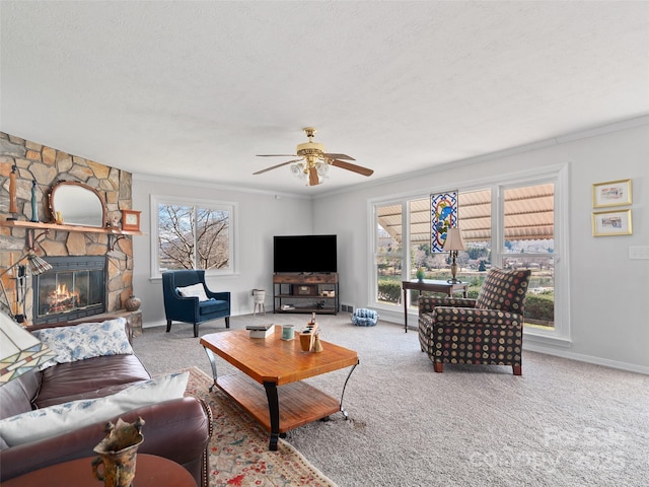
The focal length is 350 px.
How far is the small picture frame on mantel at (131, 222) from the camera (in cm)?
497.3
